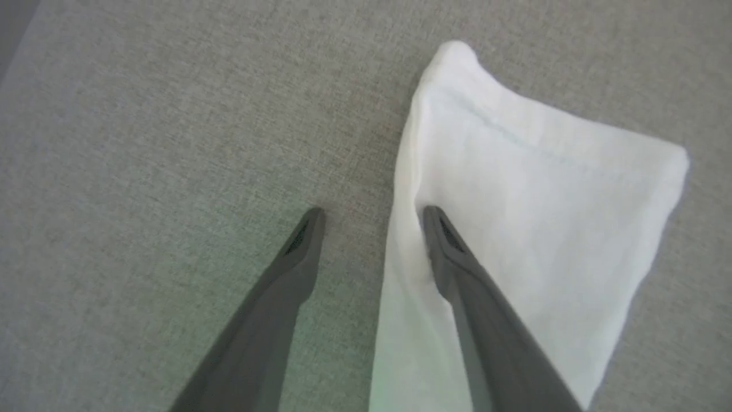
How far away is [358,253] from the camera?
4.01 inches

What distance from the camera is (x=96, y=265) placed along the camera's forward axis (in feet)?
0.34

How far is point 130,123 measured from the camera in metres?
0.10

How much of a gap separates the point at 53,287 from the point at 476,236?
0.17 m

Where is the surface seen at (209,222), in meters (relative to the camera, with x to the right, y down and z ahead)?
(-0.058, 0.010, 0.105)

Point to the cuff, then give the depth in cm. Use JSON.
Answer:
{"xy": [583, 141], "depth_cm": 10.3}

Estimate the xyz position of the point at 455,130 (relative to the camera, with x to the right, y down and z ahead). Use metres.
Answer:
(0.033, -0.023, 0.101)

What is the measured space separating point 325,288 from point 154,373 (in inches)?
3.00

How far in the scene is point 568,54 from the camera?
10.1cm

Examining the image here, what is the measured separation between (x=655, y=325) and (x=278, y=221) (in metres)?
0.15

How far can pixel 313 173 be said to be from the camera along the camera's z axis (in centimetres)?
10.2

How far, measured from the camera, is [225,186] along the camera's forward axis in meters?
0.10

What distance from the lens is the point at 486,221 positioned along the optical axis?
0.10 metres

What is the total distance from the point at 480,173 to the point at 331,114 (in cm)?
5.8

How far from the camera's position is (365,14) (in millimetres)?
104
